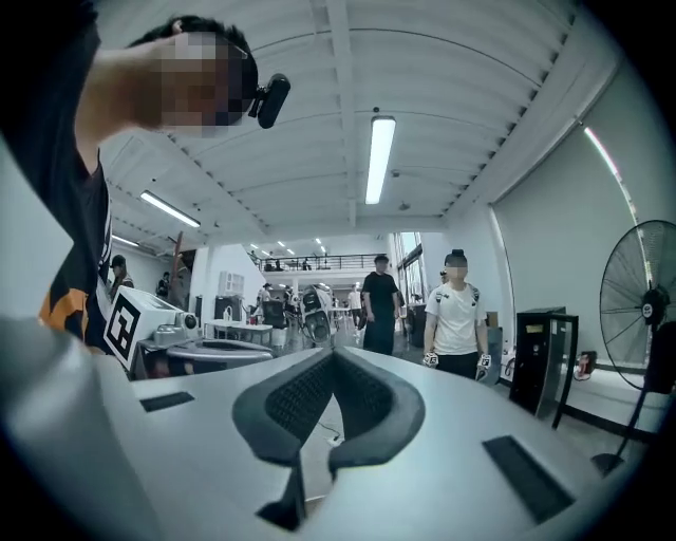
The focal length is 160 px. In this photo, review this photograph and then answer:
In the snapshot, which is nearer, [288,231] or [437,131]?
[437,131]

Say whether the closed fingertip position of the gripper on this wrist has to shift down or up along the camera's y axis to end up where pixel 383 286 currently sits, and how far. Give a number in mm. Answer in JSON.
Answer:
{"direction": "down", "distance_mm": 284}

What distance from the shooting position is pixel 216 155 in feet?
4.50

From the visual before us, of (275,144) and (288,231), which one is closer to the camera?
(275,144)

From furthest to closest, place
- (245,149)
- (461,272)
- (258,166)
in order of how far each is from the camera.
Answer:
(258,166) > (245,149) > (461,272)

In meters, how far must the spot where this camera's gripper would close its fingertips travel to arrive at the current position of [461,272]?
1.34

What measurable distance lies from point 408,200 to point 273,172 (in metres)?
2.16

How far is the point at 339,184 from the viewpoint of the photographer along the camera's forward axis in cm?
212.3

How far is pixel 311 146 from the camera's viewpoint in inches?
58.33

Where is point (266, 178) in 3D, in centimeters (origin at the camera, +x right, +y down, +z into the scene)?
(-96.2, -119.8, 189.7)

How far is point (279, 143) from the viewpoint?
1.39 m

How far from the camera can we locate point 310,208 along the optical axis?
8.913ft

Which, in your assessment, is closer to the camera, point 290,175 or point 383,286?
point 290,175

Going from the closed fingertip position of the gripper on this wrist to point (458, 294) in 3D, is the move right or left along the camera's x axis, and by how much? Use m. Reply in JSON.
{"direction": "right", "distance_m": 0.970}

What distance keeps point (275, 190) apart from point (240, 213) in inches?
34.20

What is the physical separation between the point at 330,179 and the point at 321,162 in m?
0.33

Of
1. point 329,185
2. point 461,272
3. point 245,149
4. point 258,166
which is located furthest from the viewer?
point 329,185

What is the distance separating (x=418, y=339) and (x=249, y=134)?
4170mm

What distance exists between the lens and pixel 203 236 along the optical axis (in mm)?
3250

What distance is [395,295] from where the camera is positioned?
241.3 centimetres

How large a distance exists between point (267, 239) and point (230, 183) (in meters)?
1.48

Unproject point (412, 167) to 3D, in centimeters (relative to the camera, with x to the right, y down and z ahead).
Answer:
(98.0, -127.8, 175.0)

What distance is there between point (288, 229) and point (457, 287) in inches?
121.29

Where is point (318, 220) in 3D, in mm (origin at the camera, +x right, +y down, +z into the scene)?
(-381, -925, 3139)

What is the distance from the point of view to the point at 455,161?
153.0 centimetres

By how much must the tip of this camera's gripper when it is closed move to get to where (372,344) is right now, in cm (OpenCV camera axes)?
(56.1, 119.9, 219.7)

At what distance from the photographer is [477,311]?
1023mm
